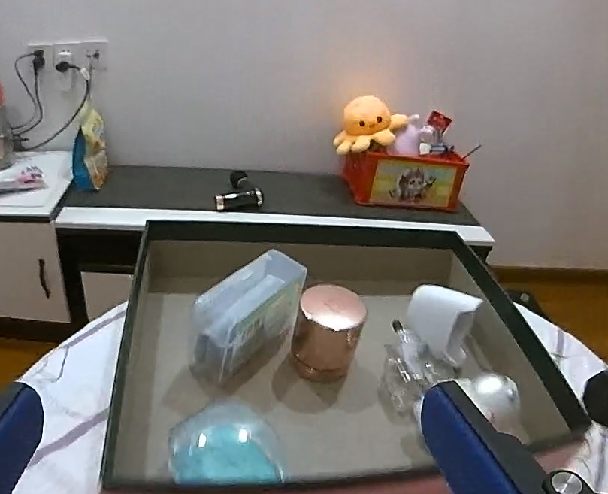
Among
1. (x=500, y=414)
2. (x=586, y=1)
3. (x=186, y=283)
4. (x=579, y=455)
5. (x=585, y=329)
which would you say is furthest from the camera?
(x=585, y=329)

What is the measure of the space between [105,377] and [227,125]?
1.146 metres

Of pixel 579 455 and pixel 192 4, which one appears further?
pixel 192 4

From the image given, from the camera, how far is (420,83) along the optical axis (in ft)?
4.485

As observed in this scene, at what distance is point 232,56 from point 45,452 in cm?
121.1

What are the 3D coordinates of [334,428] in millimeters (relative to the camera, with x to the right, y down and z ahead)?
(22, 115, 280)

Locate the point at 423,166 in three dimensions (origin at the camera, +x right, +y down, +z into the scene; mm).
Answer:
(340, -223, 1265)

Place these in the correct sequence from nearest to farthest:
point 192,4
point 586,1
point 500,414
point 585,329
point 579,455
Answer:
point 500,414 → point 579,455 → point 192,4 → point 586,1 → point 585,329

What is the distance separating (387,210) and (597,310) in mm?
1256

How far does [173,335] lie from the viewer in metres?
0.327

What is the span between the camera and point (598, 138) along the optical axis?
61.93 inches

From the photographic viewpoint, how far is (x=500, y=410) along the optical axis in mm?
257

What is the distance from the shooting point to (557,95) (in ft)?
4.772

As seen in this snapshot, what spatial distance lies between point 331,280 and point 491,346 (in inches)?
5.96

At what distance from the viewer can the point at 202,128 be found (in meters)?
1.324

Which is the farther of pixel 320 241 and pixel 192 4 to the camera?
pixel 192 4

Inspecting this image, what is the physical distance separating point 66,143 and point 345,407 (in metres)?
1.280

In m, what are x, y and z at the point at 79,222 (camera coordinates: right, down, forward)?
(-0.534, -0.061, 1.017)

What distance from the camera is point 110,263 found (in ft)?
3.635

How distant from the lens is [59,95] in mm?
1165

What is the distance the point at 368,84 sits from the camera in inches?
52.83

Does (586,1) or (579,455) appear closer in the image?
(579,455)

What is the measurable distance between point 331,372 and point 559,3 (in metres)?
1.605
